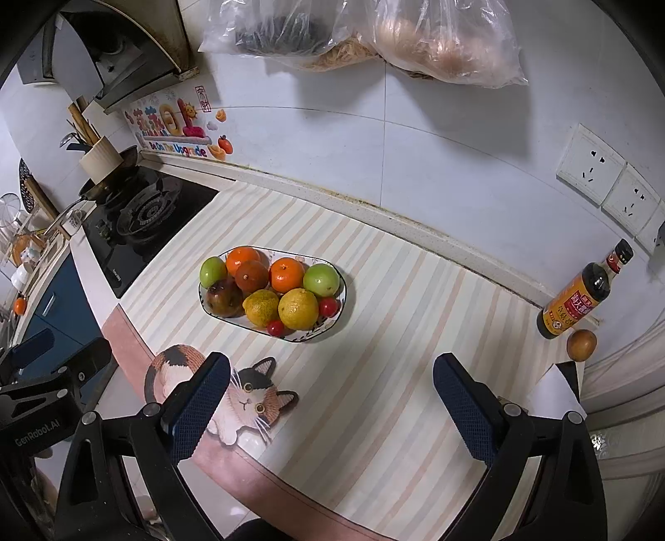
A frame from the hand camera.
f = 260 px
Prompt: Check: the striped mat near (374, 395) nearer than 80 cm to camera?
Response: yes

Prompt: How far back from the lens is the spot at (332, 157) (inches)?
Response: 17.7 in

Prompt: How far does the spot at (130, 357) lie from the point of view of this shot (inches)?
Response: 15.8 in

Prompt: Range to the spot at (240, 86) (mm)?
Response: 391 mm

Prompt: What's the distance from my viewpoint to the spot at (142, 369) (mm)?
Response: 388 mm

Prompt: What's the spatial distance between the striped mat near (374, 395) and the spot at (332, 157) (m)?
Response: 0.419 m

